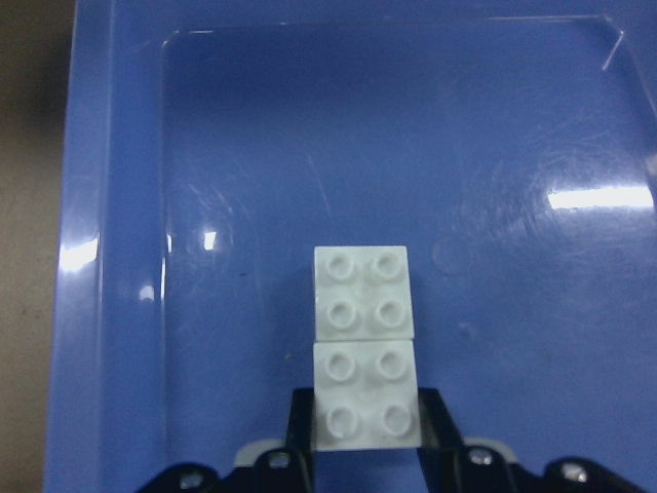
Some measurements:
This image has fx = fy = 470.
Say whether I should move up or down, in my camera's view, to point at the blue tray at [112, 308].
Up.
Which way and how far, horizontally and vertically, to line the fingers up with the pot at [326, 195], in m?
No pot visible.
